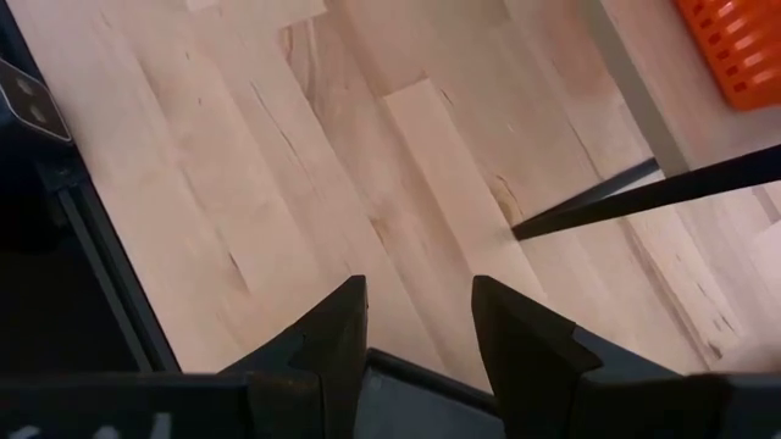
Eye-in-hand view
Please give the horizontal and the vertical move that line up the jaws with the orange basket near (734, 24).
Options: left by 12.0 cm, up by 7.2 cm | right by 12.0 cm, up by 7.2 cm | left by 12.0 cm, down by 7.2 cm | right by 12.0 cm, down by 7.2 cm
Answer: right by 12.0 cm, up by 7.2 cm
